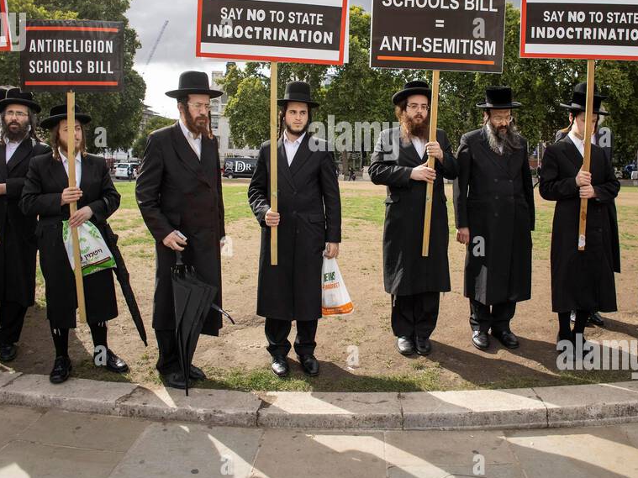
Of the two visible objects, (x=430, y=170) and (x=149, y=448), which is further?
(x=430, y=170)

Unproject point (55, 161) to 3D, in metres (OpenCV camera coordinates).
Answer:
(-2.28, -0.69, 4.98)

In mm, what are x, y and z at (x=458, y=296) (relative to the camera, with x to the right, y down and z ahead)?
(1903, 758, 7612)

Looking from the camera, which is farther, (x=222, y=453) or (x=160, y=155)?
(x=160, y=155)

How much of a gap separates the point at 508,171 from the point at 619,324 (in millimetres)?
2412

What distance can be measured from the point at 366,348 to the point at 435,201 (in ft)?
5.27

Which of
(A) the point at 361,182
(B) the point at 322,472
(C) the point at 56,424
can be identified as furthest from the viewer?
(A) the point at 361,182

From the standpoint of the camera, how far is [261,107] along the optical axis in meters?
45.1

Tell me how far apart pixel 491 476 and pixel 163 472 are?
6.52 ft

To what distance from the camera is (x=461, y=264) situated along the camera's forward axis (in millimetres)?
9805

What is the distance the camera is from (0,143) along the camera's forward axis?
5686 mm

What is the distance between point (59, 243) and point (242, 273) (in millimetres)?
4166

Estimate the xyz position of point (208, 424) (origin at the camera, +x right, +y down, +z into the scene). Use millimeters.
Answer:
(-780, 1316, 4258)

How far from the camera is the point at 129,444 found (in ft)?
13.1

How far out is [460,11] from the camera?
521 cm

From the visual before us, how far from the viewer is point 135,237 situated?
487 inches

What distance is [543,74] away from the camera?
36623 millimetres

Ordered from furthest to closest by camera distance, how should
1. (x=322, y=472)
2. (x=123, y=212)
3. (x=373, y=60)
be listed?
(x=123, y=212)
(x=373, y=60)
(x=322, y=472)

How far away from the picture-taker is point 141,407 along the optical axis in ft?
14.4

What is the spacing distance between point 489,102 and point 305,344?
9.75 feet

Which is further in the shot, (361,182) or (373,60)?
(361,182)

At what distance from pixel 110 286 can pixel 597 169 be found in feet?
15.3

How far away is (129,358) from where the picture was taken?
17.9 feet
